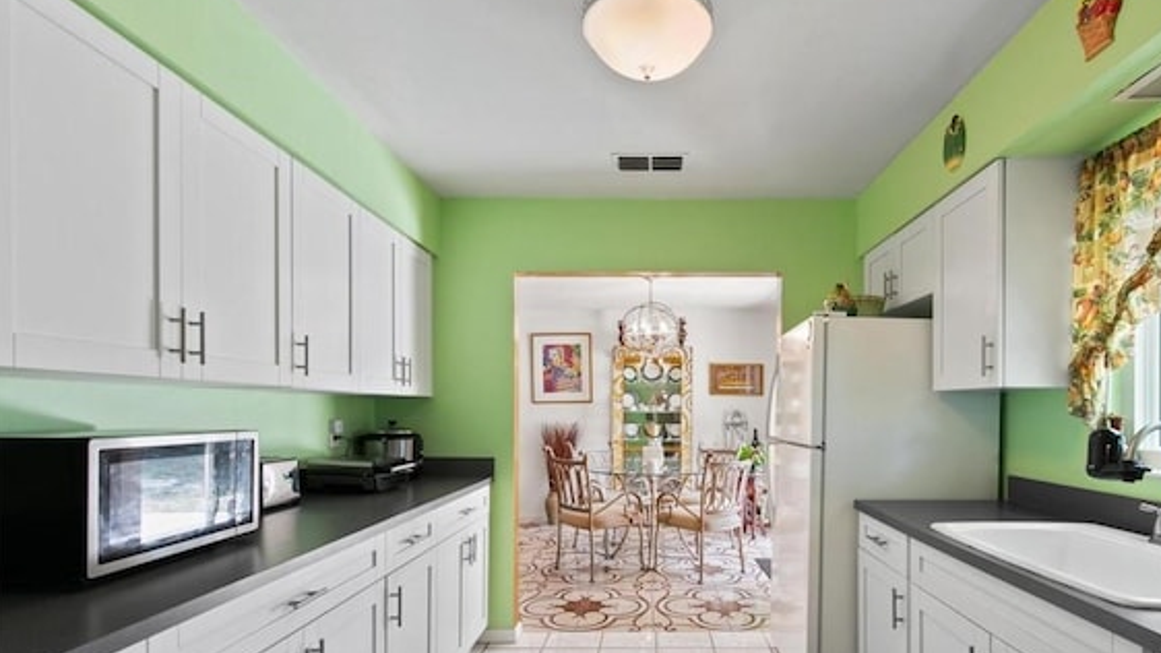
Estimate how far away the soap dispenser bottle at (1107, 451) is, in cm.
162.3
